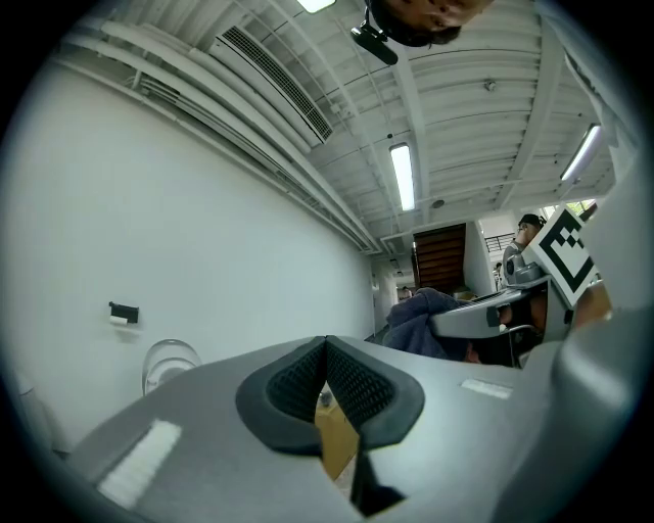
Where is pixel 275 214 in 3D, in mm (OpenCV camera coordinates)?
(-580, -514, 1624)

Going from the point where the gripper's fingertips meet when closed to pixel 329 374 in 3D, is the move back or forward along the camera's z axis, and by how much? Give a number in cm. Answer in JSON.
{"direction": "back", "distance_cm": 2.0}

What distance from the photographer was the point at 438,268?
12.368 feet

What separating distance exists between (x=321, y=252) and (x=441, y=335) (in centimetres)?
221.0

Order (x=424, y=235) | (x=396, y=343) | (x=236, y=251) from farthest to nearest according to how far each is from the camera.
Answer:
(x=424, y=235)
(x=236, y=251)
(x=396, y=343)

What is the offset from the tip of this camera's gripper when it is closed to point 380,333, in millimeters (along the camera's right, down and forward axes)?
(1496, 2037, 3923)

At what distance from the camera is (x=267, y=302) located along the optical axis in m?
1.341

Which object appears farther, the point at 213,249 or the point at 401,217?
the point at 401,217

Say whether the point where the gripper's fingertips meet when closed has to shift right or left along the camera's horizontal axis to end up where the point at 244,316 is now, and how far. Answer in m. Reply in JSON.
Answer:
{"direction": "left", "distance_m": 0.678}

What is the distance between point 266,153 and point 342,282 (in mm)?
2256

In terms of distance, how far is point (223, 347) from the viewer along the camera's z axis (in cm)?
90.7

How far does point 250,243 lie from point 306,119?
3.869 feet

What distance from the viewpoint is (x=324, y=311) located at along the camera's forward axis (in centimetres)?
210.8

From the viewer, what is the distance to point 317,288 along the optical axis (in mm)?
2059

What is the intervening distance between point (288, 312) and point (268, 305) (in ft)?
0.898

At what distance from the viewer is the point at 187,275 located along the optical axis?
808 mm

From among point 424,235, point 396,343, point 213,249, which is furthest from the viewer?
point 424,235

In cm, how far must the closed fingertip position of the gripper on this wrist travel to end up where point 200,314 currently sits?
117.0

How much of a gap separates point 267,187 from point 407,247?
380.7 cm

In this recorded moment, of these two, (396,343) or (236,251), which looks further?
(236,251)

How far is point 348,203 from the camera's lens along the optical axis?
2613 millimetres

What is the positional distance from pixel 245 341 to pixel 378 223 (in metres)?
3.160

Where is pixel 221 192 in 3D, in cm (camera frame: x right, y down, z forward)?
(-89.7, -57.2, 109.0)

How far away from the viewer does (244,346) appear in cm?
105.5

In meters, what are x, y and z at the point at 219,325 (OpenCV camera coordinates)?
(-0.779, 0.469, 0.928)

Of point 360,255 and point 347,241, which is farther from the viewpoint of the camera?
point 360,255

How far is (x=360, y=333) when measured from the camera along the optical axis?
3.121m
